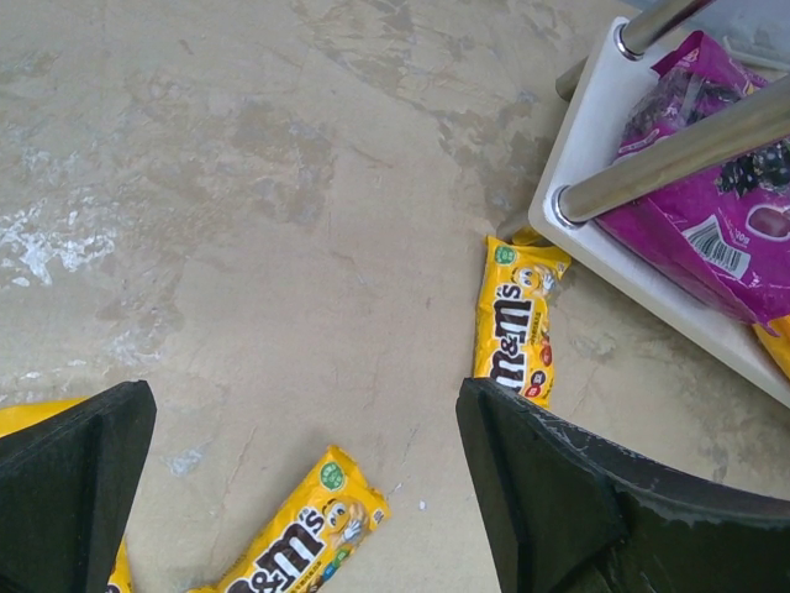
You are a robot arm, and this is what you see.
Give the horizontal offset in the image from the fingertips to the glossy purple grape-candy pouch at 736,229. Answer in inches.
10.3 in right
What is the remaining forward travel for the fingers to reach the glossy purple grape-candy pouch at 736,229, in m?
approx. 0.176 m
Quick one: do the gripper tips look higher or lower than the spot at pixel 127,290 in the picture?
lower
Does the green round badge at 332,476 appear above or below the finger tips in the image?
below
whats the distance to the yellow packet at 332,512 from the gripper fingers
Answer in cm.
approx. 18.2 cm
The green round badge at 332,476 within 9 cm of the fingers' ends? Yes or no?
no
